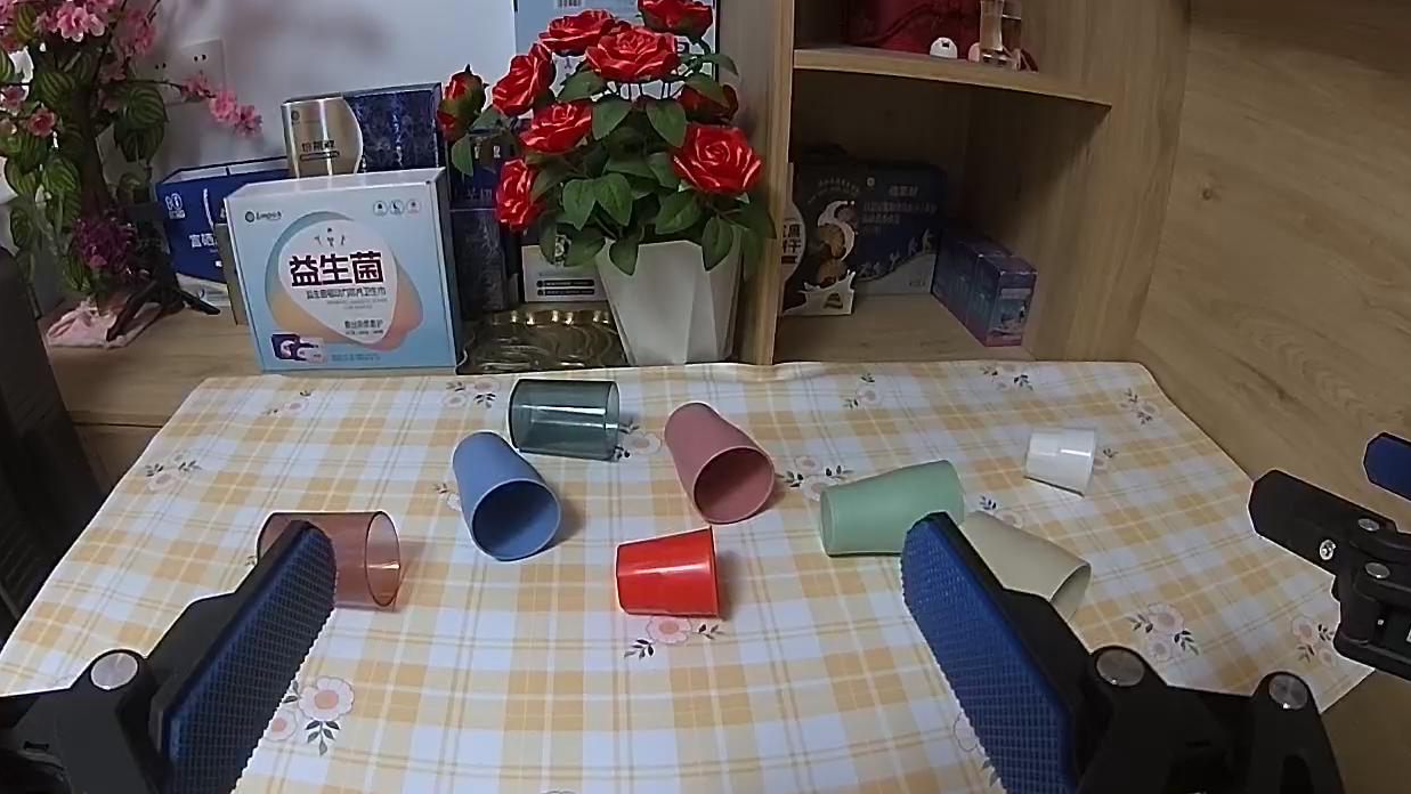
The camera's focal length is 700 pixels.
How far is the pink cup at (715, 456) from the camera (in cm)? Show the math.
True span ≈ 11.5 cm
Edges: (684, 404), (751, 515)
Span in pixels = √((751 - 684)² + (515 - 404)²) = 130 px
Depth = focal length · true span / span in pixels = 700 · 11.5 / 130 = 61.9 cm
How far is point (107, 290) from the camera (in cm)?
96.7
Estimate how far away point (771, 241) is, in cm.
70.8
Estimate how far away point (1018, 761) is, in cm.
6.7
